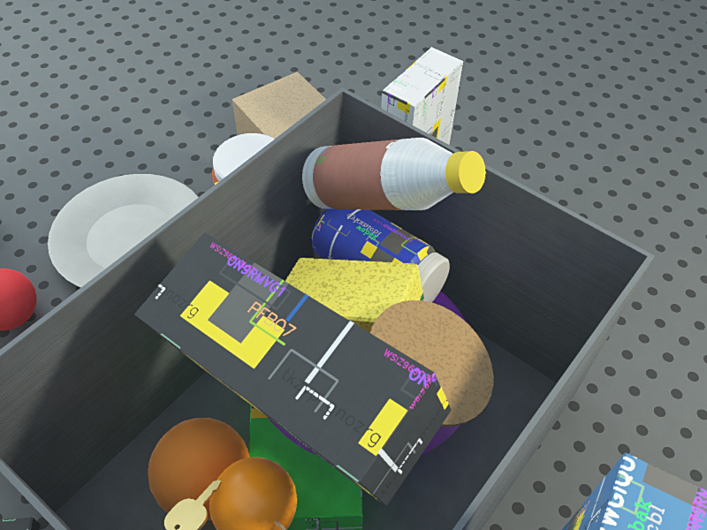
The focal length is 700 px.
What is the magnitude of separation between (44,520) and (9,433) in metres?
0.146

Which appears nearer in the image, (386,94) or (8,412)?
(8,412)

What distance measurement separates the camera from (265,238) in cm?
65.4

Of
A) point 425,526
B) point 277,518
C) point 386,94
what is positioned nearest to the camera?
point 277,518

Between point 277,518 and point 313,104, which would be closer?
point 277,518

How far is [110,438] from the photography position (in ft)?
2.041

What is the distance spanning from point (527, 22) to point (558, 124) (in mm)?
230

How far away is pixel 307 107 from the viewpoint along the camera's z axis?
0.846 metres

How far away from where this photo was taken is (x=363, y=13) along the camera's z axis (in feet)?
3.542

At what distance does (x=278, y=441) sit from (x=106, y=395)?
5.80 inches

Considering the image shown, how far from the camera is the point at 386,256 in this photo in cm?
61.0

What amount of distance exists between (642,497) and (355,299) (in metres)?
0.279

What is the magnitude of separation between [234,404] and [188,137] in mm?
390

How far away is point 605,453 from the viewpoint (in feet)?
2.151

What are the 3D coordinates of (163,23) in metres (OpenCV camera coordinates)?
(-0.287, -0.364, 1.057)

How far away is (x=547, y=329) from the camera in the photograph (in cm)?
65.1

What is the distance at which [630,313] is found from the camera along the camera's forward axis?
75.1 centimetres

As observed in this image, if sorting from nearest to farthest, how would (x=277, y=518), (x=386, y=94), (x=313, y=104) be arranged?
(x=277, y=518) < (x=386, y=94) < (x=313, y=104)

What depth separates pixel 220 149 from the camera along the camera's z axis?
74.6cm

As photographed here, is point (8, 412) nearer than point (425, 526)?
Yes

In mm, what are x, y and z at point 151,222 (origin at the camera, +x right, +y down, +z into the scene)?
(-234, -50, 814)

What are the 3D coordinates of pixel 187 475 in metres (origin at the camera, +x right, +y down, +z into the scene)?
(-0.123, 0.156, 0.520)

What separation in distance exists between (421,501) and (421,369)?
0.861ft
